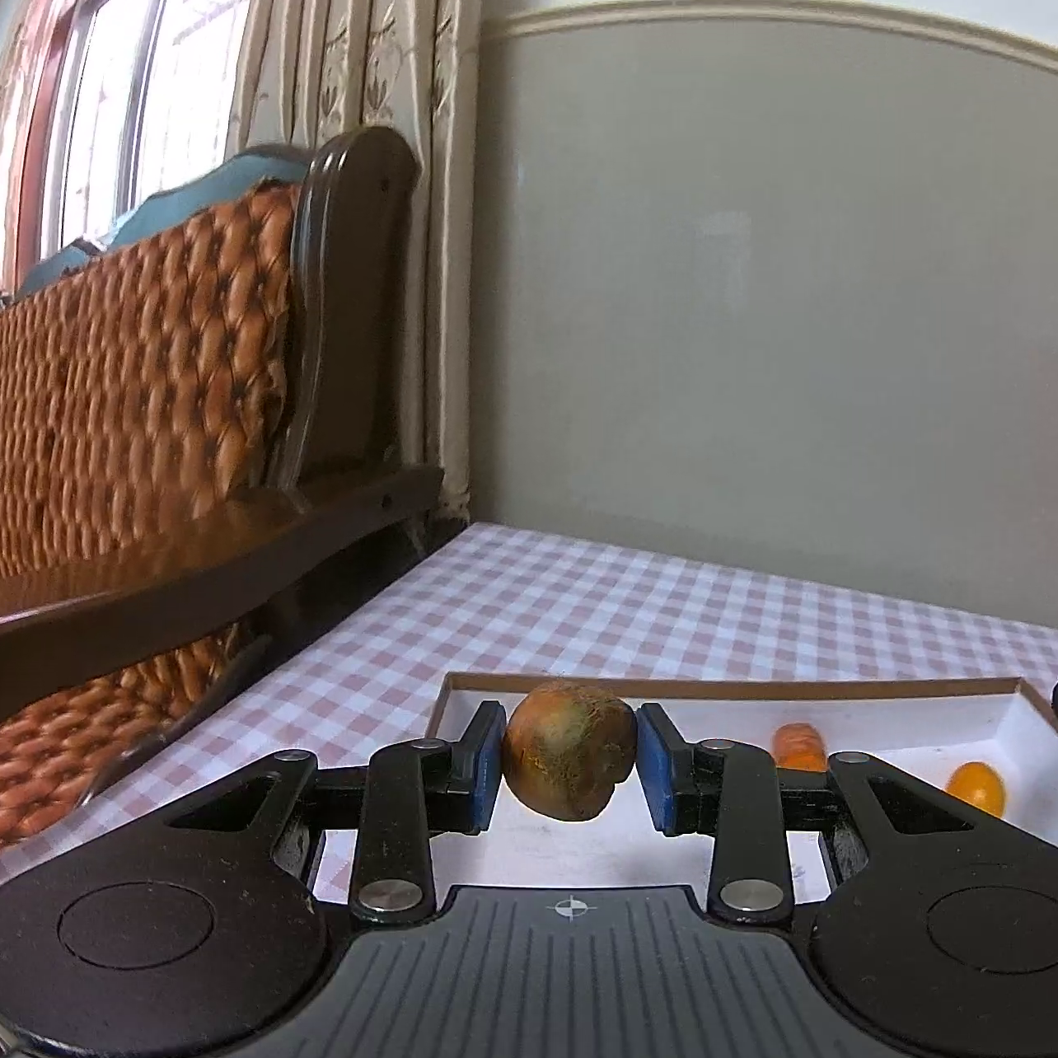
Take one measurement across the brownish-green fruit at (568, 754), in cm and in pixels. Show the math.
True size: about 3.2 cm
Edge pixels: (559, 819), (578, 685)
Size in pixels = sqrt((578 - 559)^2 + (819 - 685)^2) = 135 px
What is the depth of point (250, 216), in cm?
44.7
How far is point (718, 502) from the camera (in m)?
0.569
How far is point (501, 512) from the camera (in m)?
0.658
